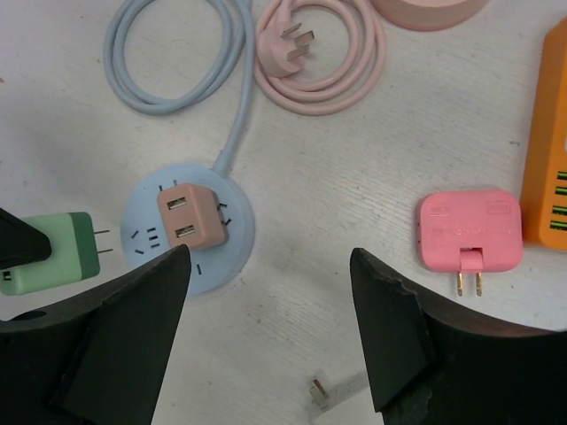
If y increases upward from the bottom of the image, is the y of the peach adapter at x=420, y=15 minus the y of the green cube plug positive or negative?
positive

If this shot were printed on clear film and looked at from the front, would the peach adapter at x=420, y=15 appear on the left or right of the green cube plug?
right

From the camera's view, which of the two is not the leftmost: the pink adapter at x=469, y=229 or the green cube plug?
the pink adapter

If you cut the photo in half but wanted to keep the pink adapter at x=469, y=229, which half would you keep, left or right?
right

